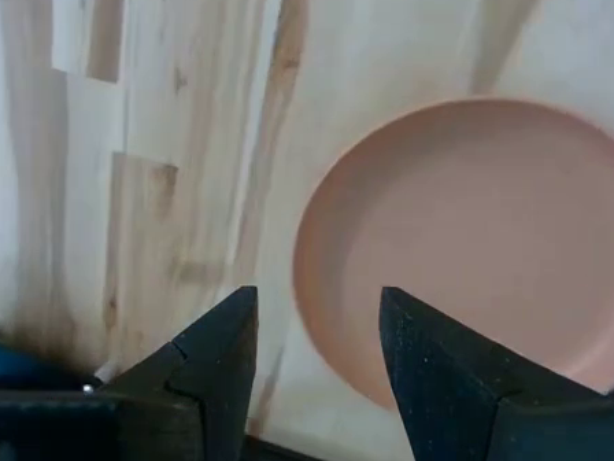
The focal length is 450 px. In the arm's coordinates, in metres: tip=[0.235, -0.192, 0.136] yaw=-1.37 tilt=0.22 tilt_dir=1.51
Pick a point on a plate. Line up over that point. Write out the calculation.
Plate: pixel (487, 247)
Spot straight below the gripper: (358, 193)
Offset right in the image: about 0.070 m
Offset up in the image: about -0.028 m
Image right, in the arm's axes = (cos(yaw), sin(yaw)) = (cos(-1.37), sin(-1.37)) = (0.199, -0.980)
Image up, in the arm's axes = (-sin(yaw), cos(yaw)) = (0.980, 0.199)
Move = offset right * image right + offset up * image up = 0.070 * (0.199, -0.980) + (-0.028) * (0.980, 0.199) = (-0.014, -0.074) m
Target = tip + move = (0.235, -0.192) + (-0.014, -0.074) = (0.221, -0.266) m
Length of the move = sqrt((-0.014)^2 + (-0.074)^2) = 0.075 m
Lined up to begin with (within 0.02 m)? 0.075 >= 0.02, so no
